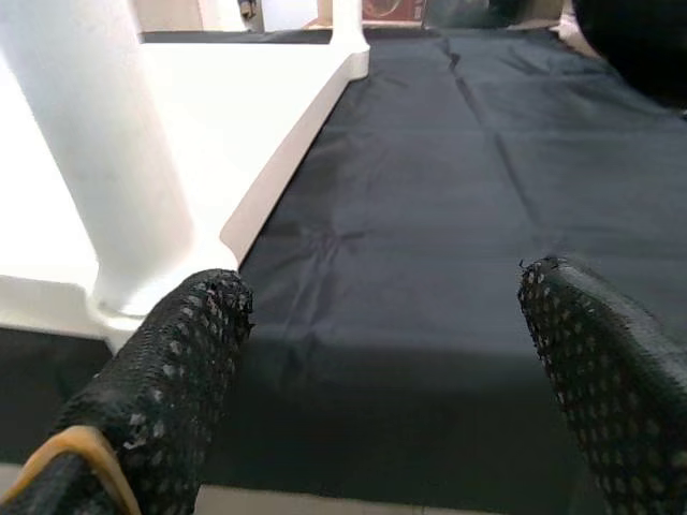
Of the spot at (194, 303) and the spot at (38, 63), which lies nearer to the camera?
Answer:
spot at (194, 303)
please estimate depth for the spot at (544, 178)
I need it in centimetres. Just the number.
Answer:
30.1
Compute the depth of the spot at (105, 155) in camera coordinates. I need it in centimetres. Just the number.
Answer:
13.5
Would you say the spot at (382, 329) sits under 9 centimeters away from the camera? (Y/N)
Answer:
N
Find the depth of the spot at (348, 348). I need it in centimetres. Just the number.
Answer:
17.8
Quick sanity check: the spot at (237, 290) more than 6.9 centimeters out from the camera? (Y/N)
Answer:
Y
